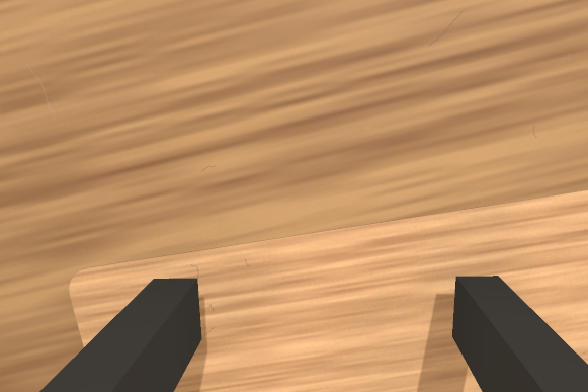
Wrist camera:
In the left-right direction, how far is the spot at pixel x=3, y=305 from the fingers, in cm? left by 10.9 centimeters
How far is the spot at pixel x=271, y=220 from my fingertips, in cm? approx. 3.3 centimeters
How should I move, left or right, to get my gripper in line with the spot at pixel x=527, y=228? right
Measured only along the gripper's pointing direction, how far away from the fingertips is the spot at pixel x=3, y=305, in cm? approx. 1.5 centimeters
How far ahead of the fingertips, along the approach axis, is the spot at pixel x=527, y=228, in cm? approx. 1.3 centimeters
